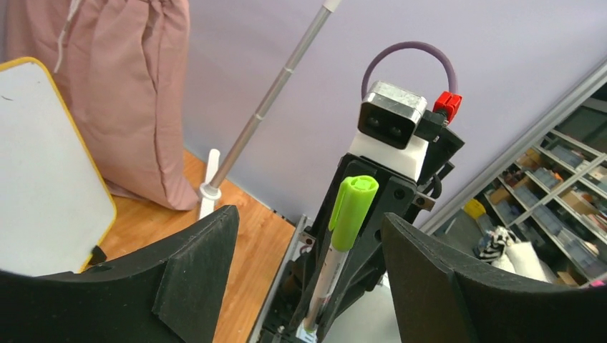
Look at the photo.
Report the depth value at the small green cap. 12 cm
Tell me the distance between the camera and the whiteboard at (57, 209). 41 cm
